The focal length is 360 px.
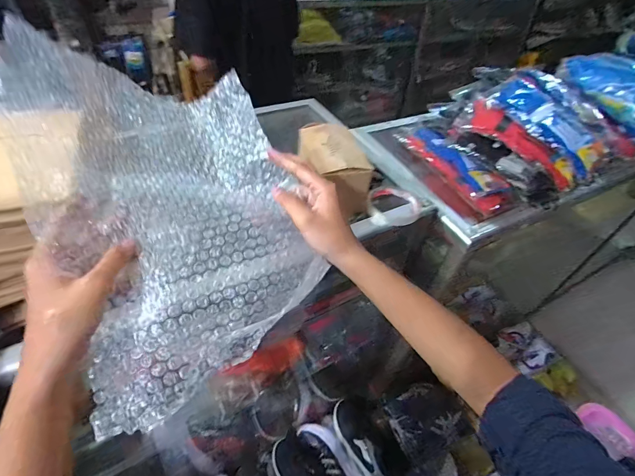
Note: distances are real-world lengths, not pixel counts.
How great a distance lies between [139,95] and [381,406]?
1003mm

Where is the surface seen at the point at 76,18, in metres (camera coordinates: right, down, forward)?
(-0.997, -0.914, 1.487)

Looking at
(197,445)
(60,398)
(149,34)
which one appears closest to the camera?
(60,398)

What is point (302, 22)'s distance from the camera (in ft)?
6.786

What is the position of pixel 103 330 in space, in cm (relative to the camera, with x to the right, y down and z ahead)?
(-18.0, 7.7, 30.8)

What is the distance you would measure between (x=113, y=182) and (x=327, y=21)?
2.080 meters

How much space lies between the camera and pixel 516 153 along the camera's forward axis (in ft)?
2.091

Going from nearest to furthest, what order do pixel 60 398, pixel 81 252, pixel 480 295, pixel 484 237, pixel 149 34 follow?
pixel 60 398 < pixel 81 252 < pixel 484 237 < pixel 480 295 < pixel 149 34

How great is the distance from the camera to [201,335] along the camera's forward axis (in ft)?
1.023

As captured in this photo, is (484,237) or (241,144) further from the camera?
(484,237)

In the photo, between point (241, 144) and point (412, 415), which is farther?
point (412, 415)

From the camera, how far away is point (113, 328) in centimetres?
30.8

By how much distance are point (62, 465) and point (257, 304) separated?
18.3 cm

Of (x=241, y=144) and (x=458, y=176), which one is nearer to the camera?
(x=241, y=144)

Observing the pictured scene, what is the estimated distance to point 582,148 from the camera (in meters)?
0.611

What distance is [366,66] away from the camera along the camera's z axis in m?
2.164

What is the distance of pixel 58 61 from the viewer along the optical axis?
152.3 cm

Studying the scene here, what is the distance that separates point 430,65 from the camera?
7.599 ft

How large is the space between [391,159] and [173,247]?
19.79 inches

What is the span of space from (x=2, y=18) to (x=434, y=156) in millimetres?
1696

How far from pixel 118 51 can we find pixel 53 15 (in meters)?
0.242

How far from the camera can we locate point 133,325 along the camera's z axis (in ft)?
1.005

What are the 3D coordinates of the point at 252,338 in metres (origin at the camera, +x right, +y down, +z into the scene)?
(-0.060, 0.093, 0.336)
